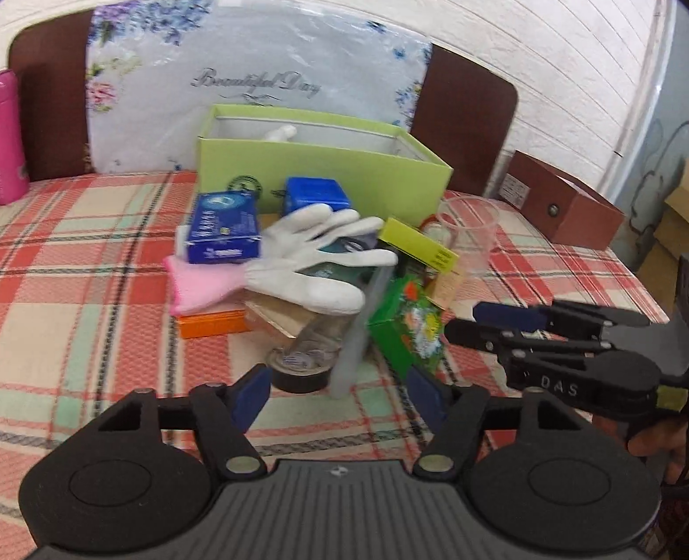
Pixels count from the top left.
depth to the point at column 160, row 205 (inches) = 12.6
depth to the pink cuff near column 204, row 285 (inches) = 8.2
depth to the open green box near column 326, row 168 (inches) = 12.5
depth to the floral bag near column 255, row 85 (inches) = 14.6
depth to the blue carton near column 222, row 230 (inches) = 9.1
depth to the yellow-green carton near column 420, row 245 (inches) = 10.4
